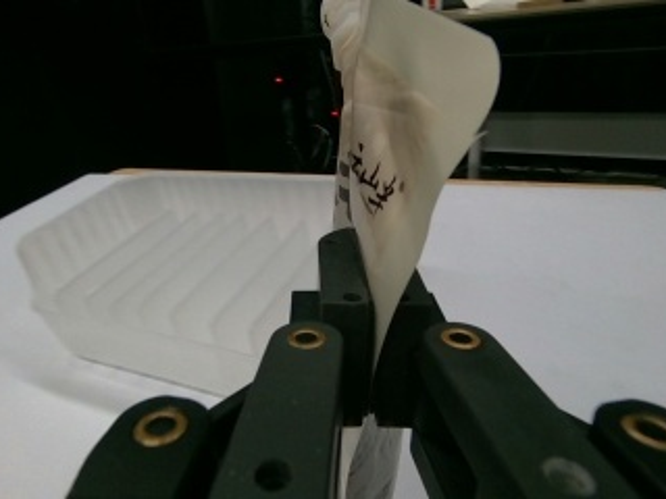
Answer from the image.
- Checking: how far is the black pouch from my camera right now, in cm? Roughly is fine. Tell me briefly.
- No black pouch in view, so I can't say.
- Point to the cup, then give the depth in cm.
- I don't see any cup in this image.
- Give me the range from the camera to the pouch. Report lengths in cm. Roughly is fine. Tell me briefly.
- Approximately 8 centimeters.
